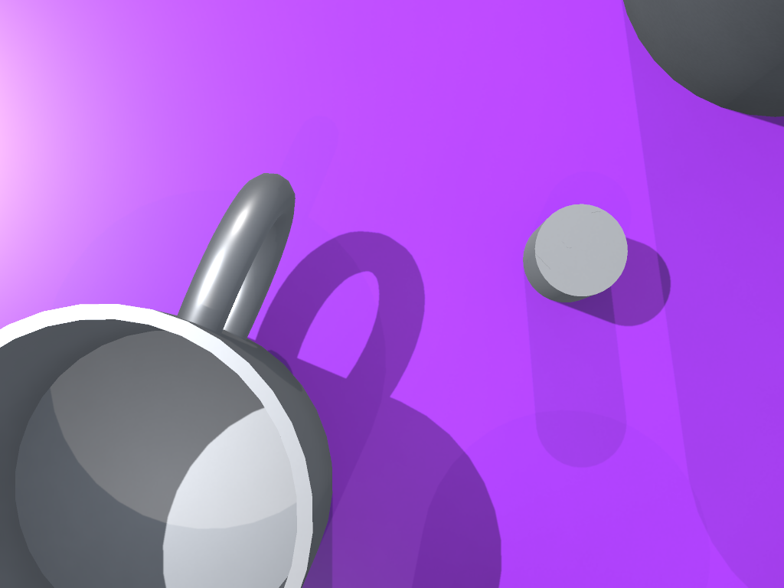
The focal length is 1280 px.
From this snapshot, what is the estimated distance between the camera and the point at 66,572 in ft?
1.046

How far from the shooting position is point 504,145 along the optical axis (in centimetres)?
32.9

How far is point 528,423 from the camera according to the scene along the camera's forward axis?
12.79 inches

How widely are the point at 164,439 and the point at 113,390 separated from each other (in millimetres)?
18

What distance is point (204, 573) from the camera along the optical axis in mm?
319

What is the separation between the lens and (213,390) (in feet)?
1.054

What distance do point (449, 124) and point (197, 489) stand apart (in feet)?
0.368

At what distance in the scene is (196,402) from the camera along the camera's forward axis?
12.65 inches

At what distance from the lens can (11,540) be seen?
0.310m

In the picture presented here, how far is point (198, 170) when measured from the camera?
32.9 cm

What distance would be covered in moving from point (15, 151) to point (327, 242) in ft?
0.273

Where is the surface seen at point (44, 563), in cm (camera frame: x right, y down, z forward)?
(-8.6, 6.7, 31.9)

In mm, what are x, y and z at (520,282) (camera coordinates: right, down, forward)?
(33, -3, 327)

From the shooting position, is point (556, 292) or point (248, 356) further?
point (556, 292)

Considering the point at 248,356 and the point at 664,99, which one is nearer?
the point at 248,356

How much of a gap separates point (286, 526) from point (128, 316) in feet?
0.304

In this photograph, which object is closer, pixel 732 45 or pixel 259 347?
pixel 732 45
